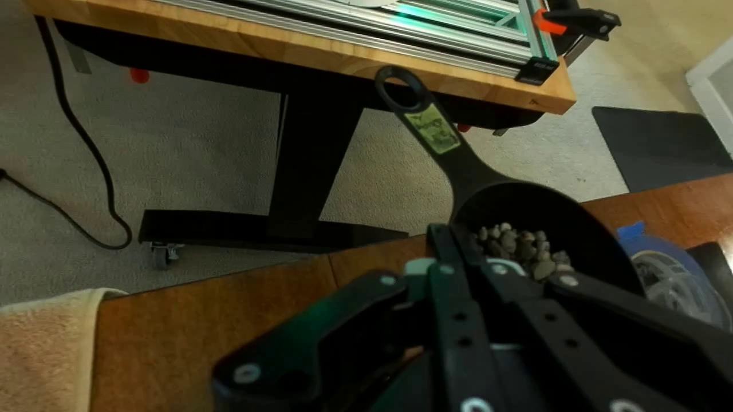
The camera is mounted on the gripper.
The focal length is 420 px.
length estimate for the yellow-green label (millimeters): 22
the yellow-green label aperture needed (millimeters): 13
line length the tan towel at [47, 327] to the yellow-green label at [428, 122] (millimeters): 234
